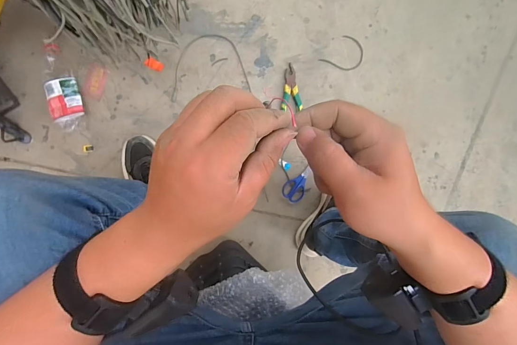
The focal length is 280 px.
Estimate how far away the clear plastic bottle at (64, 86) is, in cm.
68.3
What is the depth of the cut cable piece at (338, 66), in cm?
80.4
